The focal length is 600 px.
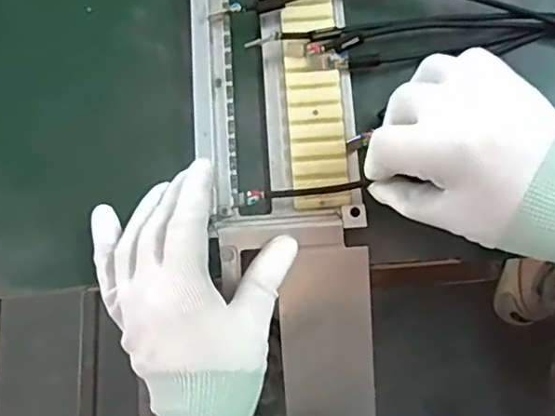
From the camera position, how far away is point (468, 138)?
0.283 m

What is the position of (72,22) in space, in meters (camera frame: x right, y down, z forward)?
(-0.136, -0.123, 0.408)

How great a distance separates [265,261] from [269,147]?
0.079m

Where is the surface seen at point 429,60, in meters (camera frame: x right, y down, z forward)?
(0.081, -0.077, 0.316)

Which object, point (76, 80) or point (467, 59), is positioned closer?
point (467, 59)

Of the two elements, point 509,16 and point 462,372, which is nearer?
point 509,16

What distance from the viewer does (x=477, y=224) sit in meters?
0.299

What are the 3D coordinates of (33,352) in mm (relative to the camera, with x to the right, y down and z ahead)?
(-368, 219, 905)

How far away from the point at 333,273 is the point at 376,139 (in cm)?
8.9

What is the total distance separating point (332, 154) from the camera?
370 mm

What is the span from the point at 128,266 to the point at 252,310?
75 mm

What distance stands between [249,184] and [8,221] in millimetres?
151

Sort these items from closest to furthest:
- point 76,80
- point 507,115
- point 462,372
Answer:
point 507,115
point 76,80
point 462,372

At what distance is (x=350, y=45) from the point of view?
38.3 centimetres

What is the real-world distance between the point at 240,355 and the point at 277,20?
8.66 inches

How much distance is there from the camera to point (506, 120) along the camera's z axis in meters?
0.292

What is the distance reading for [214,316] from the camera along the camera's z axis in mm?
313

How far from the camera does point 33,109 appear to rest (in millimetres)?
394

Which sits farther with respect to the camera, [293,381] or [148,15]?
[148,15]

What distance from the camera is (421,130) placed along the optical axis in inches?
11.51

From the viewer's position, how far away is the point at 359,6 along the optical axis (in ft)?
1.339

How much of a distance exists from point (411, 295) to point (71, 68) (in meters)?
0.709

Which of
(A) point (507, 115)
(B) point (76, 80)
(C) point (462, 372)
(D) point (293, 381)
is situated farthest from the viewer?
(C) point (462, 372)
